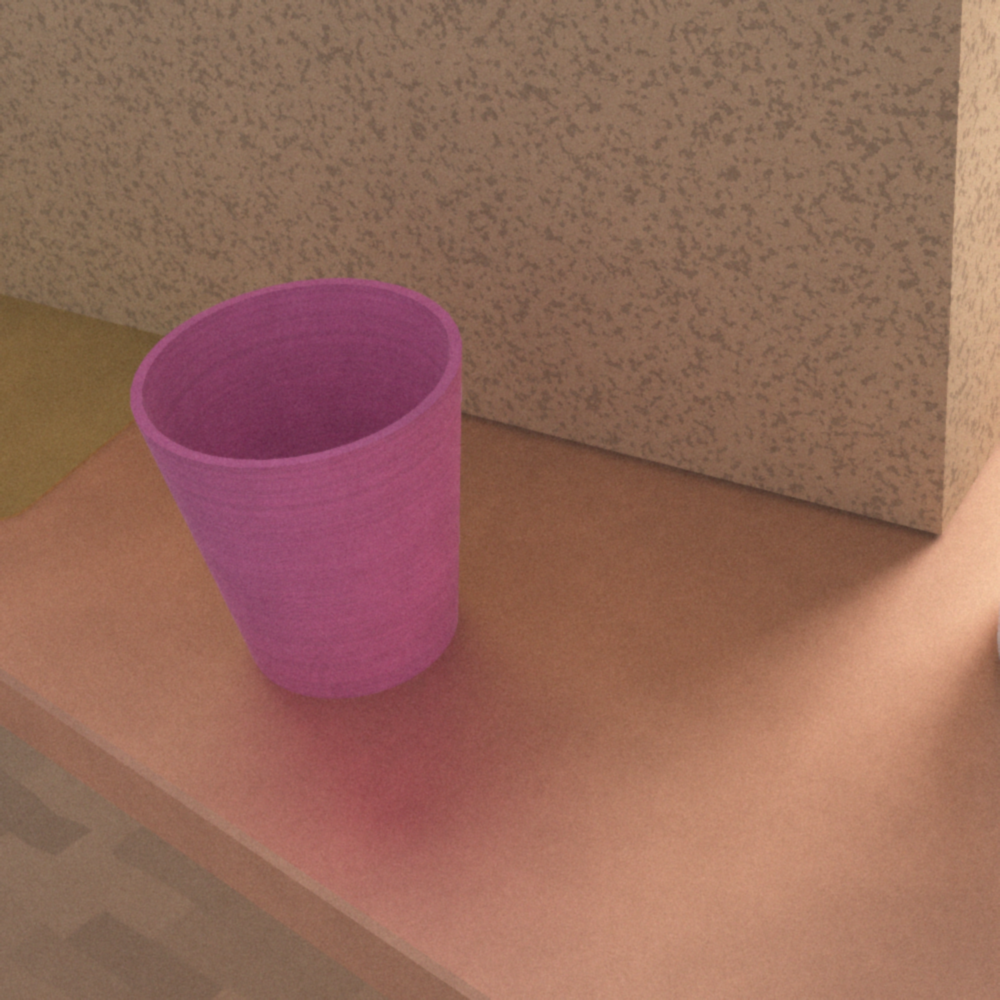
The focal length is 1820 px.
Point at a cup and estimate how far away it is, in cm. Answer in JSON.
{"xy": [331, 523], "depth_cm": 43.9}
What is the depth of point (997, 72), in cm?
44.9
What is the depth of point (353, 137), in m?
0.539
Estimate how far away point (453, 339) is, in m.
0.458
